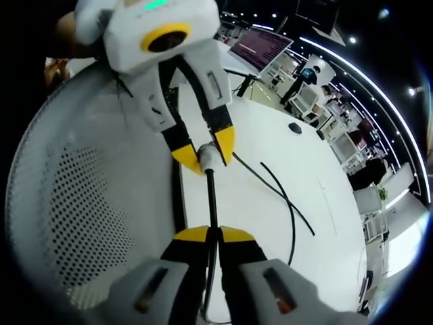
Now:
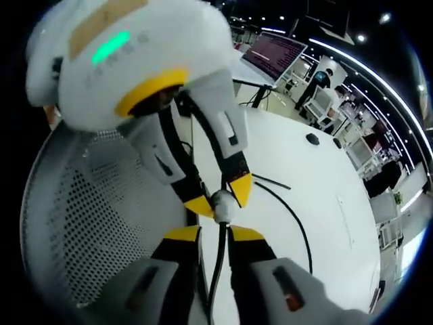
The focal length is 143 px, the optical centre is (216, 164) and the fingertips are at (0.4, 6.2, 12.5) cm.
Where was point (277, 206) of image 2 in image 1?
[259, 186]
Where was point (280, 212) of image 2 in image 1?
[262, 194]
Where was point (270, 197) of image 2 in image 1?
[251, 176]
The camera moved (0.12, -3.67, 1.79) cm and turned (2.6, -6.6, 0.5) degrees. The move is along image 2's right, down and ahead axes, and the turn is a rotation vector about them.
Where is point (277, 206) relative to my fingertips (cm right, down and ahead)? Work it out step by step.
Same point in image 1: (259, 186)
Lens distortion: too large to triangulate
Depth: about 32.7 cm
Right of the camera: about 15.6 cm
Down from the camera: about 10.8 cm
Offset = (right, down, depth) - fingertips = (15.6, 10.8, 32.7) - (0.4, 6.2, 12.5) = (15.2, 4.6, 20.2) cm
Between the fingers? no
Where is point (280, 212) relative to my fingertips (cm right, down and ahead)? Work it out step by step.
Same point in image 1: (262, 194)
Lens distortion: too large to triangulate
Depth: about 31.8 cm
Right of the camera: about 16.1 cm
Down from the camera: about 12.2 cm
Offset = (right, down, depth) - fingertips = (16.1, 12.2, 31.8) - (0.4, 6.2, 12.5) = (15.7, 6.0, 19.3) cm
Between the fingers? no
